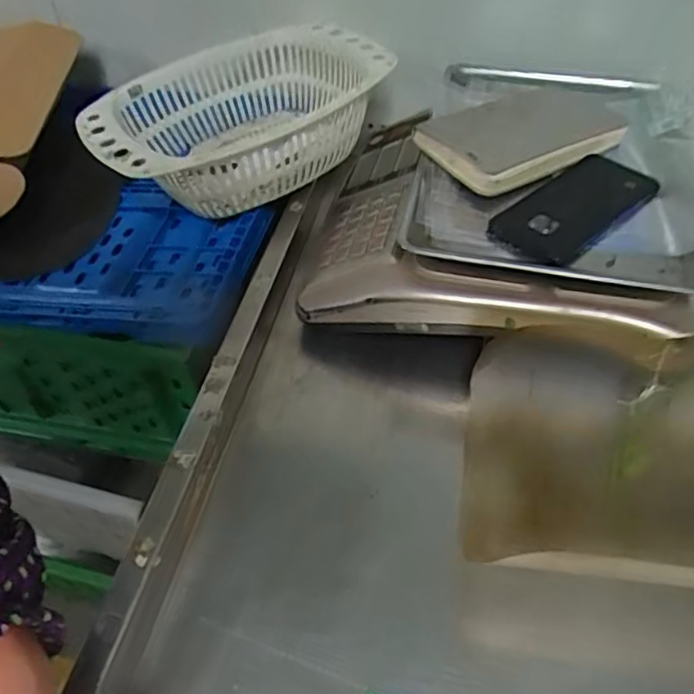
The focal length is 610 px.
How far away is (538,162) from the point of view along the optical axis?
533 millimetres

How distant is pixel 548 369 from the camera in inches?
19.32

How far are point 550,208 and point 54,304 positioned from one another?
454mm

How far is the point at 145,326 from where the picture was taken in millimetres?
544

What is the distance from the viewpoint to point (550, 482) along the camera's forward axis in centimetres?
46.1

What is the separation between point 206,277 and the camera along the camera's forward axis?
1.883 ft

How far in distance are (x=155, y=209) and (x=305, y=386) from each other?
0.880 ft

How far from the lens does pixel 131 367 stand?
1.892 feet

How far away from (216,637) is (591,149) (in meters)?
0.514

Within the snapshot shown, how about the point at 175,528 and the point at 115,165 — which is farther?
the point at 115,165

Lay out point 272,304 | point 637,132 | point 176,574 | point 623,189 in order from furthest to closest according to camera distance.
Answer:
point 272,304 → point 637,132 → point 623,189 → point 176,574

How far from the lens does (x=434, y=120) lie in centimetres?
58.7

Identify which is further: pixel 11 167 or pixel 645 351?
pixel 11 167

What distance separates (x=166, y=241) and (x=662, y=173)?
470 millimetres

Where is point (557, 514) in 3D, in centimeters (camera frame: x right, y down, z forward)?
(15.4, 12.2, 44.9)

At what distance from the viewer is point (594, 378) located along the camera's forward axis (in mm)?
492

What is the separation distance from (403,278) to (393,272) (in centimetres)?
1.2

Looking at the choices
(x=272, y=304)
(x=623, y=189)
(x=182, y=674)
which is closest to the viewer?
(x=182, y=674)

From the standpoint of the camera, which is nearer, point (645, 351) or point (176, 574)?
point (176, 574)

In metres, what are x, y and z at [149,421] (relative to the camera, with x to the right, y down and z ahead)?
(-0.209, 0.079, 0.650)

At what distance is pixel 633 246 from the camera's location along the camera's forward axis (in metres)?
0.495

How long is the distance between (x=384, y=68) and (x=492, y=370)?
334 mm

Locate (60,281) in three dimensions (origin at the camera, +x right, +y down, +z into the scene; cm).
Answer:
(-27.7, -6.3, 59.4)
